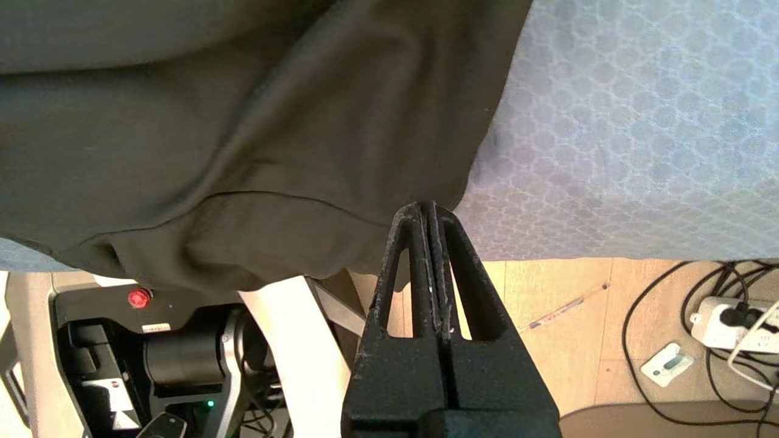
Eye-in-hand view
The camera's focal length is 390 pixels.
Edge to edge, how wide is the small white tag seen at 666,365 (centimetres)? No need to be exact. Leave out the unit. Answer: 8
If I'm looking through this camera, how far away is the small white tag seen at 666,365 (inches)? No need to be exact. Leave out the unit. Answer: 30
